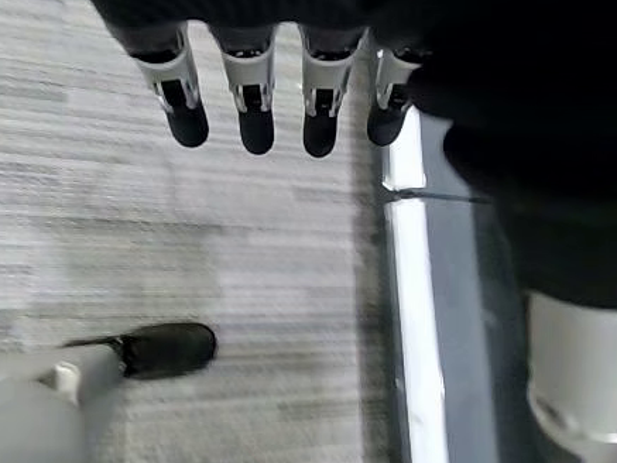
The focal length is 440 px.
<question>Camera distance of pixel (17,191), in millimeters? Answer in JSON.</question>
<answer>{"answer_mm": 551}</answer>
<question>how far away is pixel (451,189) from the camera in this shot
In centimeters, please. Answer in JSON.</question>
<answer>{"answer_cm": 53.2}</answer>
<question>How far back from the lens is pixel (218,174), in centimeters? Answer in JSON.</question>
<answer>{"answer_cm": 61.7}</answer>
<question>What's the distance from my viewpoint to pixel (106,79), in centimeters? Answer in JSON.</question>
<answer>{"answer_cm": 60.5}</answer>
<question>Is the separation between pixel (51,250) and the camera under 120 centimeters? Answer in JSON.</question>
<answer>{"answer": true}</answer>
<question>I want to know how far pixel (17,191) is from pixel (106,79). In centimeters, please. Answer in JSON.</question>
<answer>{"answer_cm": 18.4}</answer>
